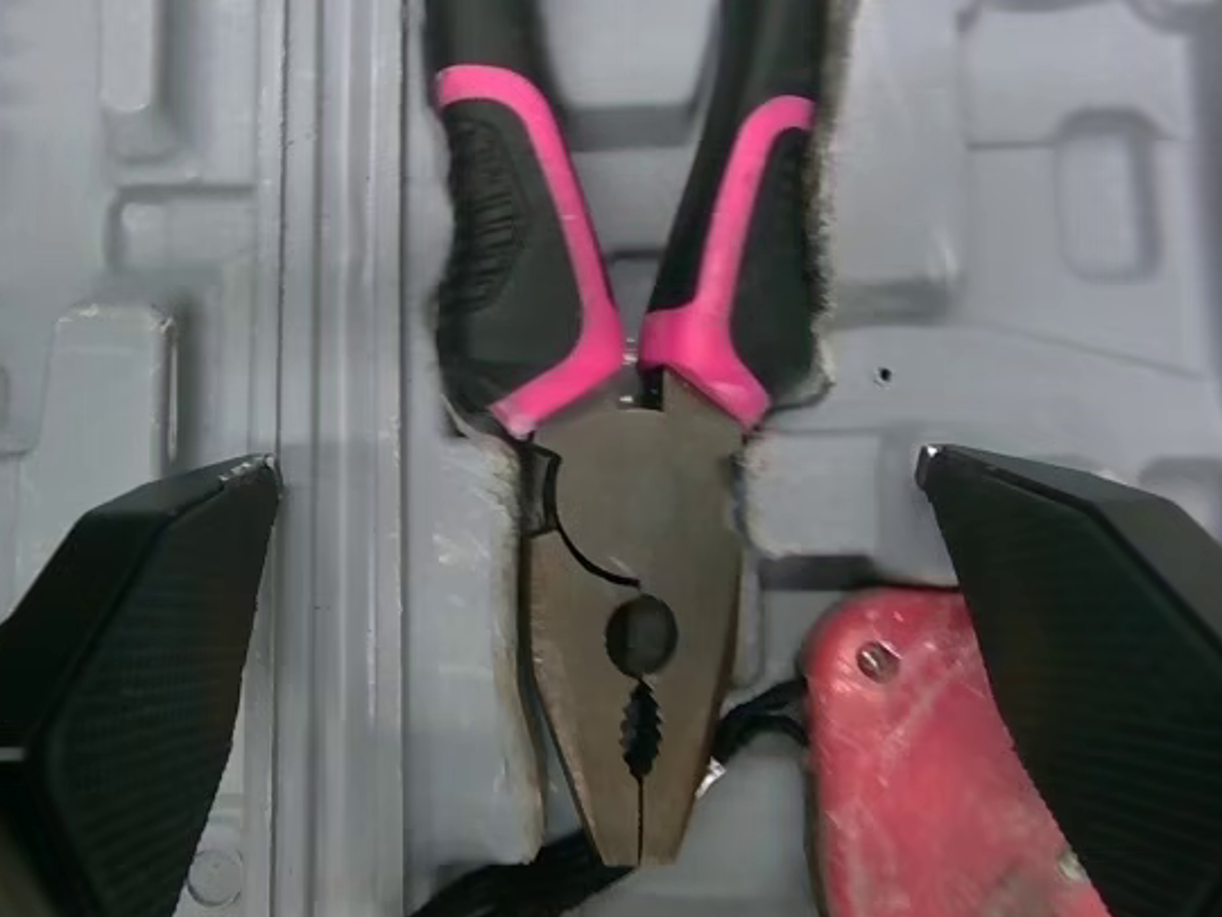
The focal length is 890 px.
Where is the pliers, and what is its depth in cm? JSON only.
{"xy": [630, 528], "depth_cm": 10.5}
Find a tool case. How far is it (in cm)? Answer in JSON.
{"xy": [152, 184], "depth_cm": 12.5}
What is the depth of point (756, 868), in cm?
11.2
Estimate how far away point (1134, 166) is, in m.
0.115
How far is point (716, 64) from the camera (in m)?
0.121
